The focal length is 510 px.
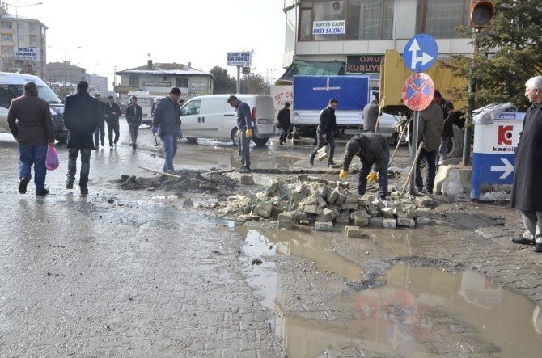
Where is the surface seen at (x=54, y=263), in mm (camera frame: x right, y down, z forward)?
(-2121, 833, 4961)

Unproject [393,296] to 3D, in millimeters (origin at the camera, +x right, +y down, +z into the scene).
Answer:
(1046, 1008, 4320)

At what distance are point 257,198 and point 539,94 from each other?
396cm

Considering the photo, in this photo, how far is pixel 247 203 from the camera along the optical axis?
7500mm

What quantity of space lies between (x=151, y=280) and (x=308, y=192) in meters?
3.32

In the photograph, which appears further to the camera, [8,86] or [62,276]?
[8,86]

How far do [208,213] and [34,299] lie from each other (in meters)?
3.53

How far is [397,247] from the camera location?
19.3 feet

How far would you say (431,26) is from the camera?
2855 centimetres

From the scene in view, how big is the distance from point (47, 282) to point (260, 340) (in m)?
2.16

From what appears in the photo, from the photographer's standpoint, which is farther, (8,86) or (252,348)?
(8,86)

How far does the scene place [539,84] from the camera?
18.0ft

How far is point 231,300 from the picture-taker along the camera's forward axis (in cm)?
414

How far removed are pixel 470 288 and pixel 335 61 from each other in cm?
2723

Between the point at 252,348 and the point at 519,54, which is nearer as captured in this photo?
the point at 252,348

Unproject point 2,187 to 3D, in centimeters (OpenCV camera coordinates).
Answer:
(-482, 15, 910)

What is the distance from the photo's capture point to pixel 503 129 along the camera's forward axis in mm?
7941

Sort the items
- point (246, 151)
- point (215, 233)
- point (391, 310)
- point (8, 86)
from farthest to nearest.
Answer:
point (8, 86)
point (246, 151)
point (215, 233)
point (391, 310)

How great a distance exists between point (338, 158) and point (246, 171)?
450 cm

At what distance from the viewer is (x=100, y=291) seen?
14.0ft

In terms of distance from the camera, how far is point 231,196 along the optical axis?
320 inches

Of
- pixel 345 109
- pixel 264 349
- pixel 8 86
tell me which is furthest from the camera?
pixel 345 109

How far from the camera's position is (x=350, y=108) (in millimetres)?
22172
